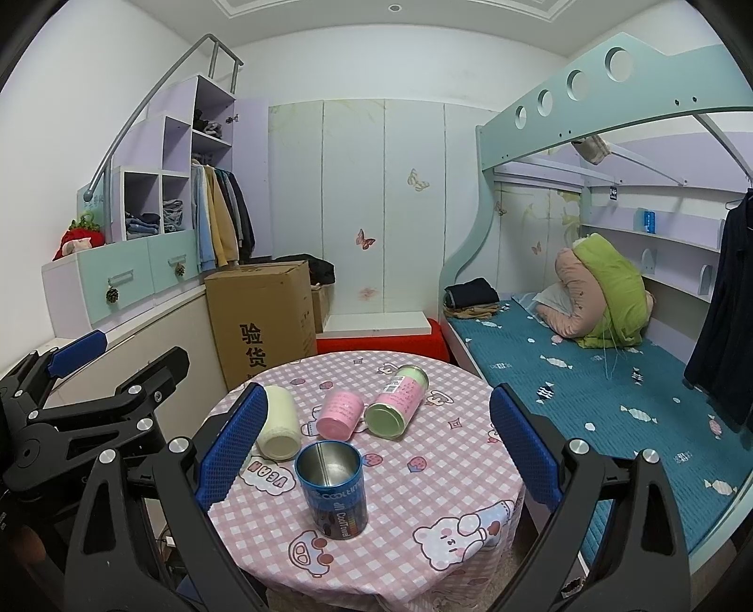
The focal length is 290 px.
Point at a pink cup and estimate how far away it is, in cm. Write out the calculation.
Pixel: (338, 419)
Edges: (322, 408), (357, 422)
Apparent size = sqrt((357 - 322)^2 + (422 - 408)^2) = 38 px
Real size ≈ 5.8 cm
Depth = focal length * real size / apparent size = 290 * 5.8 / 38 = 44.3 cm
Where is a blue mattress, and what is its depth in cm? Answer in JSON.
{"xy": [584, 398], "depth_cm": 84.7}
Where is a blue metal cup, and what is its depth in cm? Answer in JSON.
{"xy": [328, 468], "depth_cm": 25.5}
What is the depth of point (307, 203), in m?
1.760
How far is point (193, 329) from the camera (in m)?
1.103
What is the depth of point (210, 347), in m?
1.229
